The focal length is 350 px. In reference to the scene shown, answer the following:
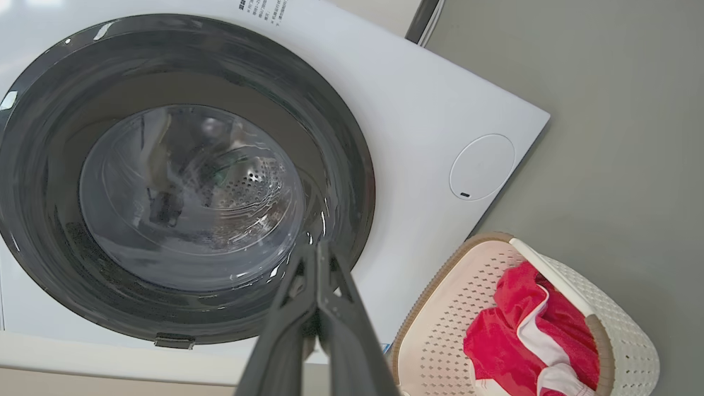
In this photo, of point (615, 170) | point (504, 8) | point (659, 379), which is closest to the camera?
point (659, 379)

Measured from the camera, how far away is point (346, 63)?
44.7 cm

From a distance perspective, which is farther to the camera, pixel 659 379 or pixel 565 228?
pixel 565 228

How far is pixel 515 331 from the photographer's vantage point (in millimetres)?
468

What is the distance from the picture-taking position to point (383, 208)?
0.572m

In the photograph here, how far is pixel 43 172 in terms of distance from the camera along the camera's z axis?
385mm

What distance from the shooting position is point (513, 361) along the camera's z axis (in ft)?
1.631

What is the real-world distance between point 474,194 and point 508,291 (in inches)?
7.55

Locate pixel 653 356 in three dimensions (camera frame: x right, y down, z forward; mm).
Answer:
(310, 163, 370)

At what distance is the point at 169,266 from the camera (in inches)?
21.25

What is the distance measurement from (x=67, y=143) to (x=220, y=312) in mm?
340

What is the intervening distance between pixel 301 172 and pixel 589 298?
0.360m

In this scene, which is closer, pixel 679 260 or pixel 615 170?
pixel 679 260

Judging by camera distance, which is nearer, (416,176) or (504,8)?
(416,176)

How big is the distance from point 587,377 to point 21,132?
2.187 ft

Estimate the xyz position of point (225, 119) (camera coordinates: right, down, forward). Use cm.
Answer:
(-17.0, -10.6, 46.0)

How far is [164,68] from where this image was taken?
372 millimetres

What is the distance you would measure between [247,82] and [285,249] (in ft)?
0.878

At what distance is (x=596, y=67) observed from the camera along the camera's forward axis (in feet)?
1.882

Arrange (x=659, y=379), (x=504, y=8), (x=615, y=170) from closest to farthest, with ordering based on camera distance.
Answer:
(x=659, y=379)
(x=615, y=170)
(x=504, y=8)

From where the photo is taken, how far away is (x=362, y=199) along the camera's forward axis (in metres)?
0.521

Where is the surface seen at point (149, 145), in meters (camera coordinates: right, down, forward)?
(-0.269, -0.071, 0.441)

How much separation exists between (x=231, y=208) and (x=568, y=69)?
59.6 centimetres
